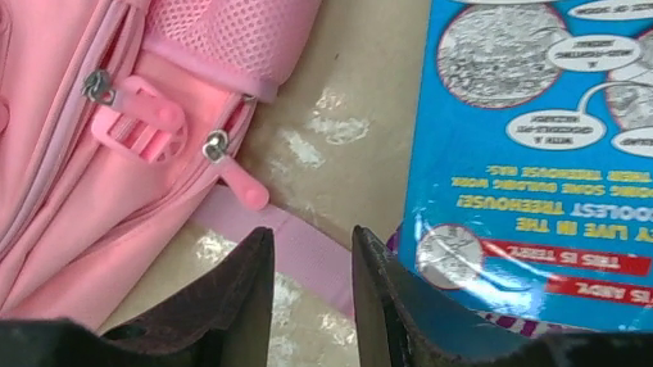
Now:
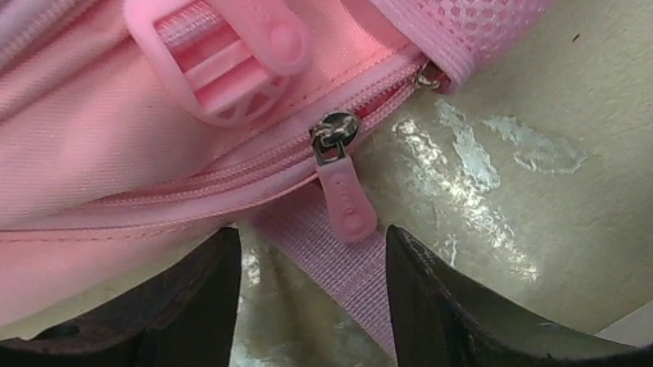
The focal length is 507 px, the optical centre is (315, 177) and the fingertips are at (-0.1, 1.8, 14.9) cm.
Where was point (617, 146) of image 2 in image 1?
[384, 110]
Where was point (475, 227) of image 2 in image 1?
[320, 191]
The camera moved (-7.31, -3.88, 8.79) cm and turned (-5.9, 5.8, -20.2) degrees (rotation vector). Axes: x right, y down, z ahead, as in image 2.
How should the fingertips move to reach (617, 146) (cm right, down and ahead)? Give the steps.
In image 1: (384, 110)
Lens distortion: small
Without the rotation = (384, 110) rotated by (5.9, -5.8, 20.2) degrees = (362, 77)
Shift in x = 362 − 617 = -255 px
Pixels from centre = 362 − 315 = 47 px
Depth = (focal length × move right − pixels from centre × move ahead) ÷ shift = (507 × (-7.31) − 47 × 8.79) ÷ (-255) = (-3706.17 − 413.13) ÷ (-255) = -4119.3 ÷ (-255) = 16.2 cm
Right of the camera ≈ 9.8 cm
Down from the camera ≈ -1.0 cm
Offset = (right, down, depth) − fingertips = (9.8, -1.0, 16.2) − (-0.1, 1.8, 14.9) = (9.9, -2.8, 1.3) cm
Would the fingertips close on that exact spot? no
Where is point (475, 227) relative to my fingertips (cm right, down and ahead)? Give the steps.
In image 1: (320, 191)
Lens distortion: small
Without the rotation = (320, 191) rotated by (5.9, -5.8, 20.2) degrees = (273, 132)
Shift in x = 273 − 475 = -202 px
Pixels from centre = 273 − 315 = -42 px
Depth = (focal length × move right − pixels from centre × move ahead) ÷ shift = (507 × (-7.31) − (-42) × 8.79) ÷ (-202) = (-3706.17 − (-369.18)) ÷ (-202) = -3336.99 ÷ (-202) = 16.5 cm
Right of the camera = (x − centre x) × depth ÷ focal length = (475 − 315) × 16.5 ÷ 507 = 5.2 cm
Down from the camera = (y − centre y) × depth ÷ focal length = (227 − 177) × 16.5 ÷ 507 = 1.6 cm
Offset = (right, down, depth) − fingertips = (5.2, 1.6, 16.5) − (-0.1, 1.8, 14.9) = (5.3, -0.2, 1.6) cm
Would the fingertips close on that exact spot? no
